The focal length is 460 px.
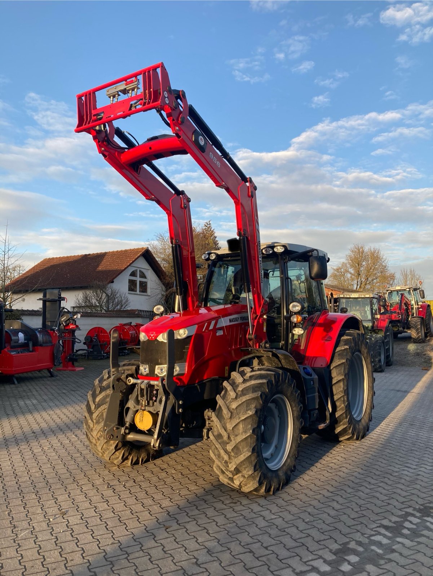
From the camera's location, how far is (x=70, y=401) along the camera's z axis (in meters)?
9.34

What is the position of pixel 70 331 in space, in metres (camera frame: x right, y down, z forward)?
(-4.54, 1.36, 14.12)

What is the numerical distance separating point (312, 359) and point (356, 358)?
1.23 metres

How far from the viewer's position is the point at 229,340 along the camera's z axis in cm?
498

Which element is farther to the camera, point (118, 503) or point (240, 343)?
point (240, 343)

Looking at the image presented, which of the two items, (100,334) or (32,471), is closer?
(32,471)

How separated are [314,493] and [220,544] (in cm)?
132

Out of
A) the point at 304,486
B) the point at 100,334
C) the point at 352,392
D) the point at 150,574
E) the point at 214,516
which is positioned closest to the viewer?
the point at 150,574

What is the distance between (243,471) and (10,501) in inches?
85.1

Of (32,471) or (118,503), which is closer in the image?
(118,503)

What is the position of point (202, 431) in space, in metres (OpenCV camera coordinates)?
(-0.13, 1.40, 4.46)

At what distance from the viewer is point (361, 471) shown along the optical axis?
4.91 metres

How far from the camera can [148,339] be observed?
15.1 feet

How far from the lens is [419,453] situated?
5.59 metres

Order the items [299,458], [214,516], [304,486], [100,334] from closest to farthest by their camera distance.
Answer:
[214,516]
[304,486]
[299,458]
[100,334]

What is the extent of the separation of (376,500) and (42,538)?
2839 millimetres

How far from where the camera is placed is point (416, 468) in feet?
16.5

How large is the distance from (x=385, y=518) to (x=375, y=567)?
32.1 inches

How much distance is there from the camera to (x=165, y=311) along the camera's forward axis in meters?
6.34

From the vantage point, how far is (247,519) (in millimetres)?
3732

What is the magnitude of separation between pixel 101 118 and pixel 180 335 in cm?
218

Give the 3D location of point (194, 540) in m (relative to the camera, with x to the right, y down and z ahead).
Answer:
(-0.16, 1.87, 3.38)

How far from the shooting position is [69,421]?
753cm
